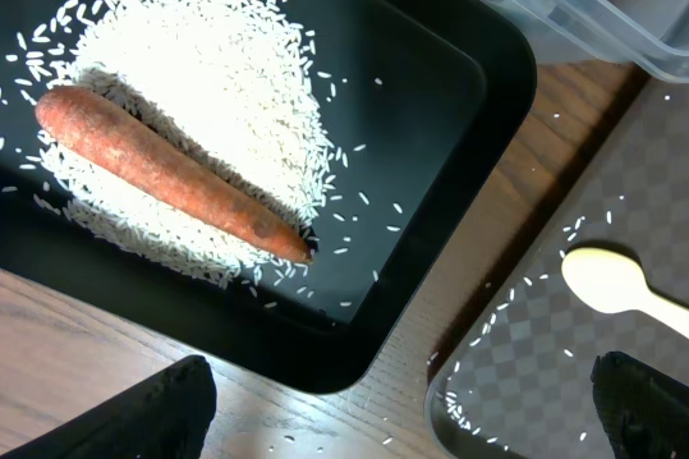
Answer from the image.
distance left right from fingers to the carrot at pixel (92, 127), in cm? Left: 12.6 cm
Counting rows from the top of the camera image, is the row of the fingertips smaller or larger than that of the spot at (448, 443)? Smaller
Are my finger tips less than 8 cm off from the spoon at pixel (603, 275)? No
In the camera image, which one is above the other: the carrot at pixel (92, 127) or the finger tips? The carrot at pixel (92, 127)
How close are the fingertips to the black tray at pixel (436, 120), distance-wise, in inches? 5.6 in
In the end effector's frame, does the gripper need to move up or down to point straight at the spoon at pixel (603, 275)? Down
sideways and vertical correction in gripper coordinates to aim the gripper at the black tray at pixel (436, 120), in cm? Right: 1.8 cm, up: 3.0 cm
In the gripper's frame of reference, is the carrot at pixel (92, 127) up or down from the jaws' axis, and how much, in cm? Up: 3.6 cm
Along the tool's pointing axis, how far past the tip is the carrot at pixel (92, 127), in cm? 9.9 cm
